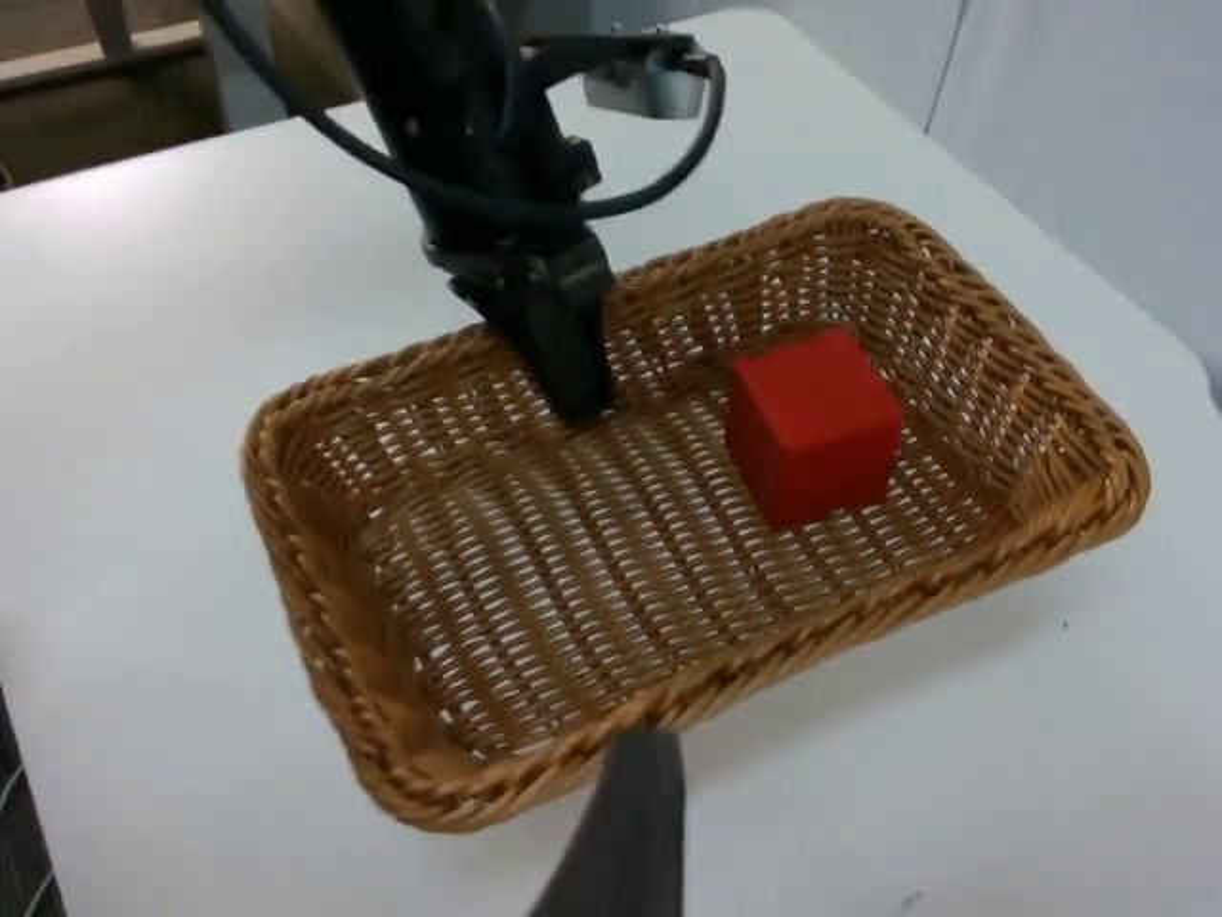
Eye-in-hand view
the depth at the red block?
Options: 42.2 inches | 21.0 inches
21.0 inches
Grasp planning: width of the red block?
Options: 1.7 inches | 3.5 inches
3.5 inches
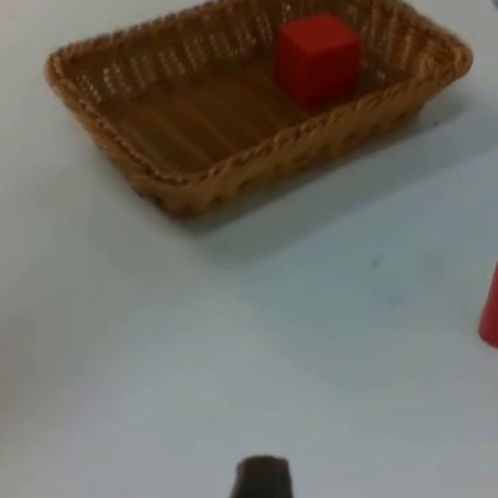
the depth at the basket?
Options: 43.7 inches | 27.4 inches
27.4 inches
